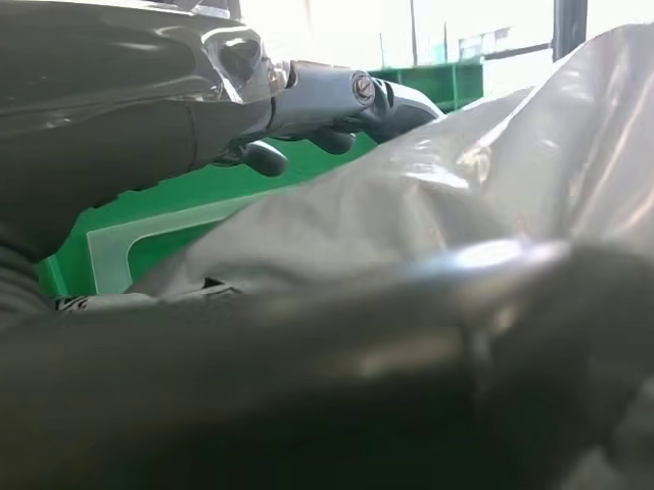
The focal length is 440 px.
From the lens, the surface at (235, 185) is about 254 mm away.
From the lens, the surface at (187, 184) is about 243 mm away.
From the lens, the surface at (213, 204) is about 249 mm away.
